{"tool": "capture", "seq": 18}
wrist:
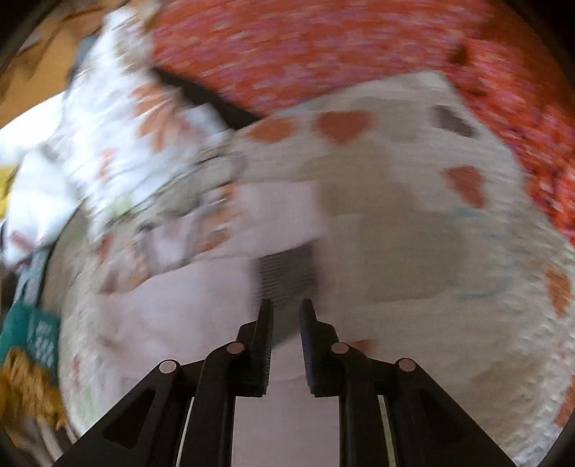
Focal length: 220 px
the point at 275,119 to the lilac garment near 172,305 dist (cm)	30.3
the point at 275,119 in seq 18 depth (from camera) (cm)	31.2
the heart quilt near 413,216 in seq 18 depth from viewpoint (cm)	17.3
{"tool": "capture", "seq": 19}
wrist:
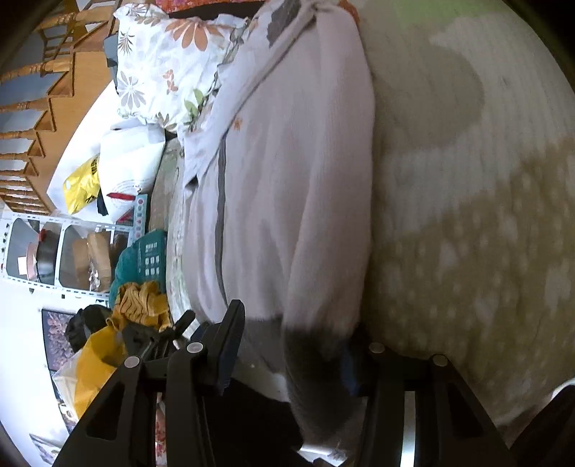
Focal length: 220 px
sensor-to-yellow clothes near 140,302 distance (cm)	61.1
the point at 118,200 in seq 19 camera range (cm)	72.3
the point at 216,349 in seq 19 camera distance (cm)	7.5
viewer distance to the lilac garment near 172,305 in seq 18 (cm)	20.6
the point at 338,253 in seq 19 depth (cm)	8.2
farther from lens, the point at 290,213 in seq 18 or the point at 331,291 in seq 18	point at 290,213 in seq 18
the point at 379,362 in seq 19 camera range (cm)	6.4
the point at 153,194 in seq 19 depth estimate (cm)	75.3
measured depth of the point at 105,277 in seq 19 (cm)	79.3
